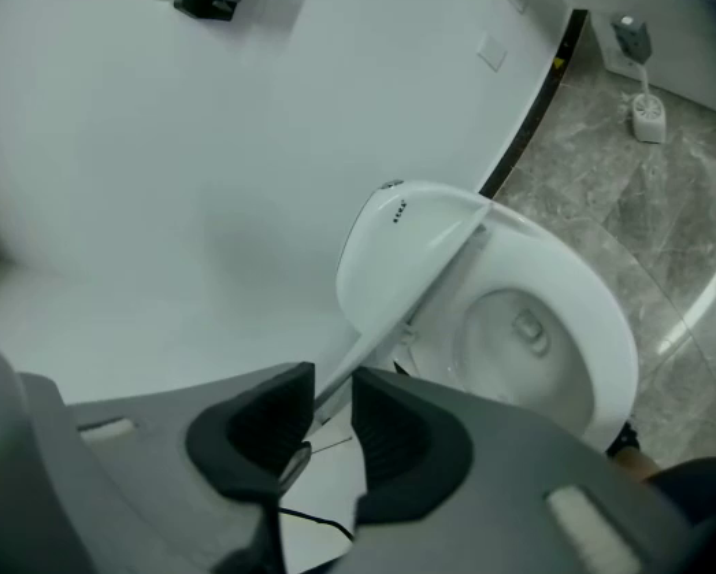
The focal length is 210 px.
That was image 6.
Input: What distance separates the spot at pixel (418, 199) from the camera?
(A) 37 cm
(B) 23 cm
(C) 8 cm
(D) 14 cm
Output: A
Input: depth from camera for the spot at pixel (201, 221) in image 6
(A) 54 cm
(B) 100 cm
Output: A
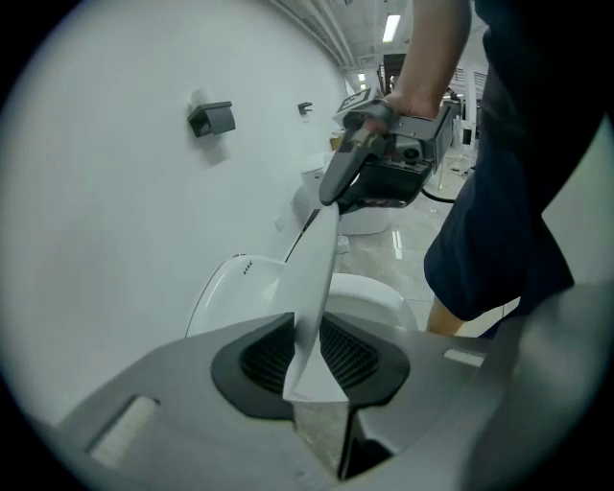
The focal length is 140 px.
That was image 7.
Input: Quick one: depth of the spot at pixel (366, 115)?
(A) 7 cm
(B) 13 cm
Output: B
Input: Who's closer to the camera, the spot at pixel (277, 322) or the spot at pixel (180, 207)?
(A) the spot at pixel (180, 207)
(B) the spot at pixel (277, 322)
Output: B
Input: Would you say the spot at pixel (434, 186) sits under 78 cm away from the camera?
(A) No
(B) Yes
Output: A
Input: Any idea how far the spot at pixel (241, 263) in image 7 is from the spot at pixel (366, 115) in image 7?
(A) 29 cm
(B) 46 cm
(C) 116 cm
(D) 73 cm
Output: B
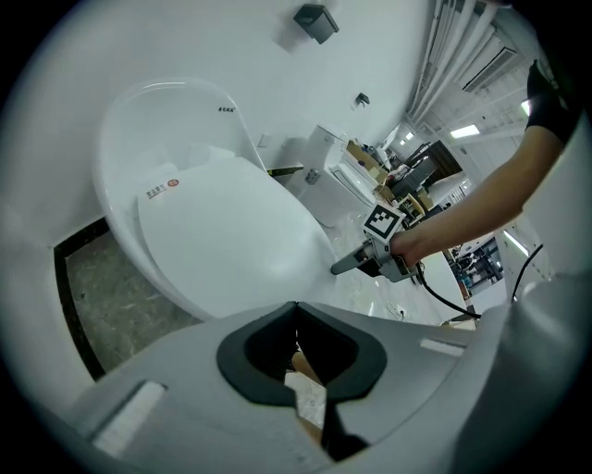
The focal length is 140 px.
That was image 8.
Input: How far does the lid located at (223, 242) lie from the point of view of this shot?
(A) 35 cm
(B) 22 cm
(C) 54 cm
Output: B
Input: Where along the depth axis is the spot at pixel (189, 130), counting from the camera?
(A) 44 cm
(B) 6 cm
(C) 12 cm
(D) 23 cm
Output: D
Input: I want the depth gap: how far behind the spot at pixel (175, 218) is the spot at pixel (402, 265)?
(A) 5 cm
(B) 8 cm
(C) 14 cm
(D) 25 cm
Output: A
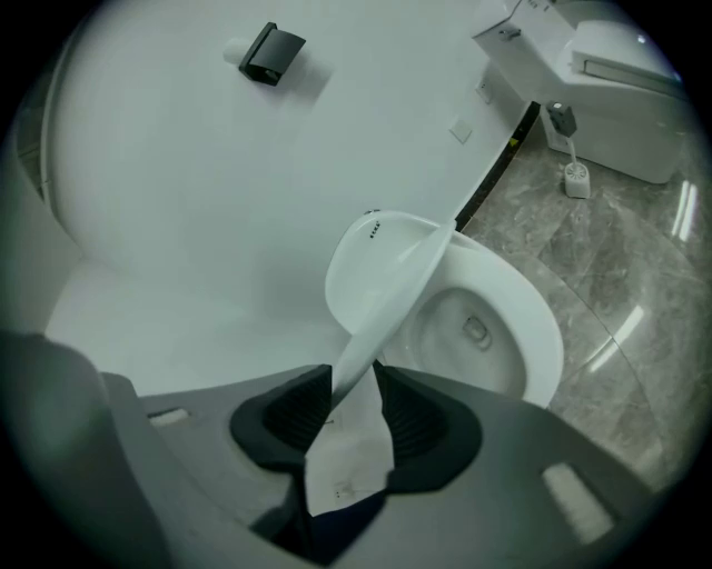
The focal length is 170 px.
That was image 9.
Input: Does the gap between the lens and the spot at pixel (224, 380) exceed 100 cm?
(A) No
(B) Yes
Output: A
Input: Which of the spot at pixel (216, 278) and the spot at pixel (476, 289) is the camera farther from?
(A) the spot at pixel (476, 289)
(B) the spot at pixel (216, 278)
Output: B
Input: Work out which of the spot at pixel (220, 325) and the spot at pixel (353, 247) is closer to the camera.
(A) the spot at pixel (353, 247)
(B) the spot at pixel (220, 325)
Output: A
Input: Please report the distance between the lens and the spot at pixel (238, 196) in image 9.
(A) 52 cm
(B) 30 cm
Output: A
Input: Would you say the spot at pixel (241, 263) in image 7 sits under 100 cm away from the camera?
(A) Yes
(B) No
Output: A
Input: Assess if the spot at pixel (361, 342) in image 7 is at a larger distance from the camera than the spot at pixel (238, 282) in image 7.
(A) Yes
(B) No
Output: B
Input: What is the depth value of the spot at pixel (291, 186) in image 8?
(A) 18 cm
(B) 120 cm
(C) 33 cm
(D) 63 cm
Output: B
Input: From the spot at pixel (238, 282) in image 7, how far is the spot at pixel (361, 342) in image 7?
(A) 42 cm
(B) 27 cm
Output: A
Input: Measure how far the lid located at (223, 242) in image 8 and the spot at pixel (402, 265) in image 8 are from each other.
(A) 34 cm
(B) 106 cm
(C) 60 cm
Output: A
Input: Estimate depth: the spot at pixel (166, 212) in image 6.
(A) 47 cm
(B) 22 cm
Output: A
